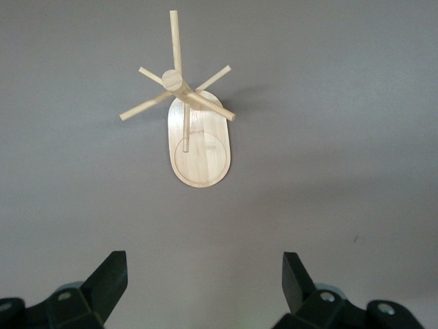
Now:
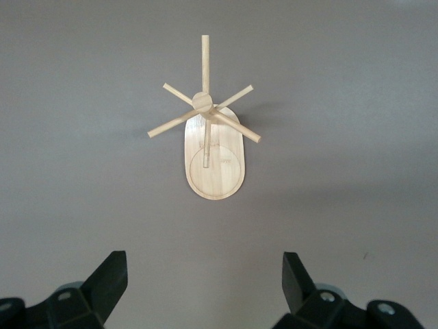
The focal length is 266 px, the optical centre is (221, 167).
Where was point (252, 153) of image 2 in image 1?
[238, 138]
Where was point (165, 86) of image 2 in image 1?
[140, 69]
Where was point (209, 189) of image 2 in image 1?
[195, 177]
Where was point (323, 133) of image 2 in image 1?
[309, 115]
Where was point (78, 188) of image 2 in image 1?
[62, 181]
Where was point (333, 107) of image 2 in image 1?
[318, 89]
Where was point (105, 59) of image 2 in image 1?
[82, 48]
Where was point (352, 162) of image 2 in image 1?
[340, 144]
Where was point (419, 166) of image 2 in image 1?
[407, 146]
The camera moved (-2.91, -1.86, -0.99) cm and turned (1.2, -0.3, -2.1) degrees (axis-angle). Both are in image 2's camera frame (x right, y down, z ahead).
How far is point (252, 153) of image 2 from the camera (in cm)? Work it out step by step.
Match in image 1: (238, 138)
Lens distortion: small
Corrected for the turn = (238, 138) rotated by (-1.2, 0.3, 2.1) degrees = (240, 144)
Disparity in x = 240 - 252 = -12 px
Pixels from centre = 240 - 221 = 19 px
Depth = (focal length · move right - pixels from centre · move ahead) / disparity = (266 · (-2.91) - 19 · (-0.99)) / (-12) = (-774.06 - (-18.81)) / (-12) = -755.25 / (-12) = 62.9 cm
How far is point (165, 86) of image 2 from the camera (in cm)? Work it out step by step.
Match in image 1: (140, 69)
Lens distortion: small
Corrected for the turn = (140, 69) rotated by (-1.2, 0.3, 2.1) degrees = (146, 73)
Disparity in x = 146 - 165 = -19 px
Pixels from centre = 146 - 221 = -75 px
Depth = (focal length · move right - pixels from centre · move ahead) / disparity = (266 · (-2.91) - (-75) · (-0.99)) / (-19) = (-774.06 - 74.25) / (-19) = -848.31 / (-19) = 44.6 cm
